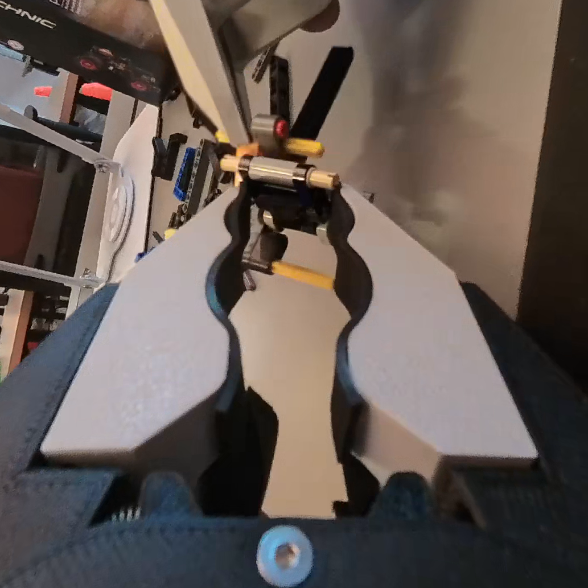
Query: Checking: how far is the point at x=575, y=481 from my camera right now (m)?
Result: About 0.064 m.
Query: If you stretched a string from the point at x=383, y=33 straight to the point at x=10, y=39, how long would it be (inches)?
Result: 12.3 in or so.
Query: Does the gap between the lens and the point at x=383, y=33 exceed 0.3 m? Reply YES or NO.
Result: NO
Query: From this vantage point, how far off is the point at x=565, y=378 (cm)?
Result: Roughly 7.6 cm.
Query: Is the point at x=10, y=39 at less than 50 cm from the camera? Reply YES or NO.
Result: YES
